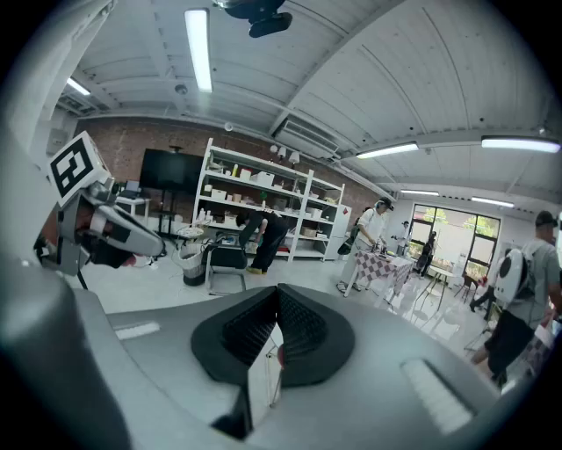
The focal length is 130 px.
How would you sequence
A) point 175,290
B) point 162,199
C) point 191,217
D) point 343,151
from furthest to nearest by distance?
point 343,151 → point 191,217 → point 162,199 → point 175,290

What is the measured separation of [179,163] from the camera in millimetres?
1992

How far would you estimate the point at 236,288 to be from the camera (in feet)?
5.418

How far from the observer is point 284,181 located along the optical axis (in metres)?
3.143

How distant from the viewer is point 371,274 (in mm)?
1618

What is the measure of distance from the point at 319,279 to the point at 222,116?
13.819 feet

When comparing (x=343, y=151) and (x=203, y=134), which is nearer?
(x=203, y=134)

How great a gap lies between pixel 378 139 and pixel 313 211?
2151 millimetres

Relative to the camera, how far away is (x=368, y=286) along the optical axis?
86.51 inches

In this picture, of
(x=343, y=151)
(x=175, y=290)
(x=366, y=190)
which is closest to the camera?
(x=175, y=290)

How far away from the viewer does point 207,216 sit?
2.294 metres

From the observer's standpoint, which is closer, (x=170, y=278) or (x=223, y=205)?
(x=170, y=278)

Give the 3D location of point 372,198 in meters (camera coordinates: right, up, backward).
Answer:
(3.585, 0.922, -4.521)

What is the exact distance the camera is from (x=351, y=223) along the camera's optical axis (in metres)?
4.255

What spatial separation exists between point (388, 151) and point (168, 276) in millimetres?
4002

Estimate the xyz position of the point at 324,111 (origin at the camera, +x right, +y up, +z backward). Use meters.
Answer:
(0.793, 1.994, -1.921)

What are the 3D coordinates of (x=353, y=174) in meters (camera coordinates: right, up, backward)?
(2.153, 1.400, -3.514)

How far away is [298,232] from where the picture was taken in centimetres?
291.7

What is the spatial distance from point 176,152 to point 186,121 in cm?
104.4

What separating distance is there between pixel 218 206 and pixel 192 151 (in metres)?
1.357

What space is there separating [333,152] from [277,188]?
5.458ft

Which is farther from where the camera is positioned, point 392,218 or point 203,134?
point 392,218

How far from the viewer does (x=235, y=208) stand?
288.6 cm
